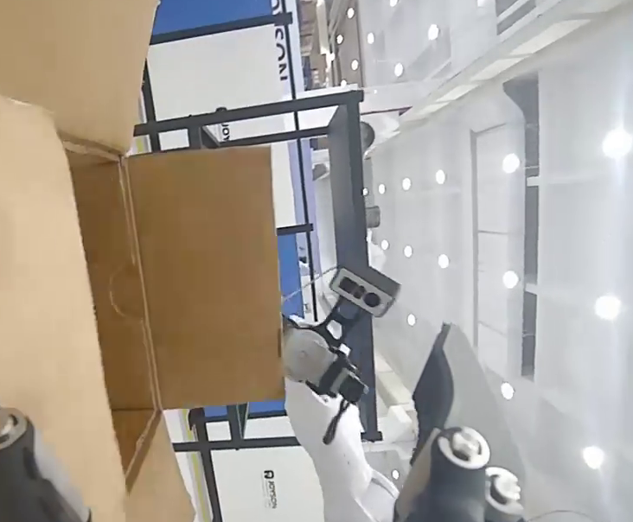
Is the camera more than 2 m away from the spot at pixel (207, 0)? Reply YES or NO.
YES
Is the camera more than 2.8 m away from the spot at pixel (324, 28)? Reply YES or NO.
YES
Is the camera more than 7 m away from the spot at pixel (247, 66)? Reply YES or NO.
NO
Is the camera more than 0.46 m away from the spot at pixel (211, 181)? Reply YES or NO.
NO
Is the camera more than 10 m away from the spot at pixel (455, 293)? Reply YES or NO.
NO
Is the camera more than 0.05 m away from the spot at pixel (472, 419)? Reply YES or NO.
YES
